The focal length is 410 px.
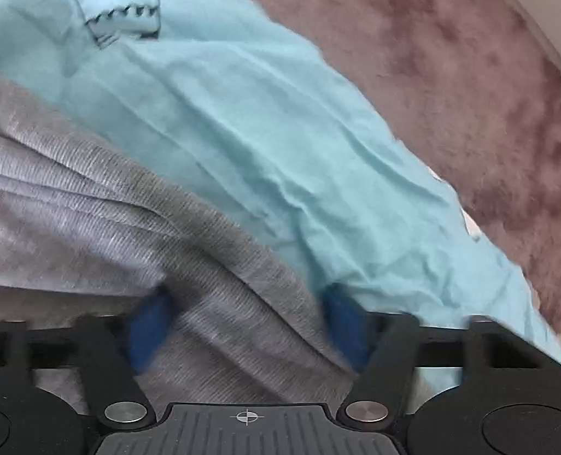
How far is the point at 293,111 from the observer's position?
16.1 cm

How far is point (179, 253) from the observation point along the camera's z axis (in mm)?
118

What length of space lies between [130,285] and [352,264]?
0.09 m

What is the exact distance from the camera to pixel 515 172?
0.67 metres

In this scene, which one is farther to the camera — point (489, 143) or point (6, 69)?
point (489, 143)

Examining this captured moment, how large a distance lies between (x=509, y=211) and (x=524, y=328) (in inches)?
21.86

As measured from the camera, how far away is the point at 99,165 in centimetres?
10.6

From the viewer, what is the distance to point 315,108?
0.535 ft

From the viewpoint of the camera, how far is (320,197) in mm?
161

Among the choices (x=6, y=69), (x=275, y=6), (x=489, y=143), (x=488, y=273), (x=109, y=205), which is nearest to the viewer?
(x=109, y=205)

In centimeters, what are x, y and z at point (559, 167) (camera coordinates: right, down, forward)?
(58.1, -11.0, 69.8)

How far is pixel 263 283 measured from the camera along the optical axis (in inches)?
4.79

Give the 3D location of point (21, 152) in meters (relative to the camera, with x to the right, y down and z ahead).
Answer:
(-0.076, -0.021, 0.101)

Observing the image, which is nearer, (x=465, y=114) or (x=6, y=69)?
(x=6, y=69)

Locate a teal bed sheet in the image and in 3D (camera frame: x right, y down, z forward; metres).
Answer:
[189,80], at (-0.036, -0.059, 0.154)

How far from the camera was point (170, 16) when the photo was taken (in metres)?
0.15

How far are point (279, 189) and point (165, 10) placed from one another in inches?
3.62

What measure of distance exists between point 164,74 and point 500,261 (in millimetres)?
181
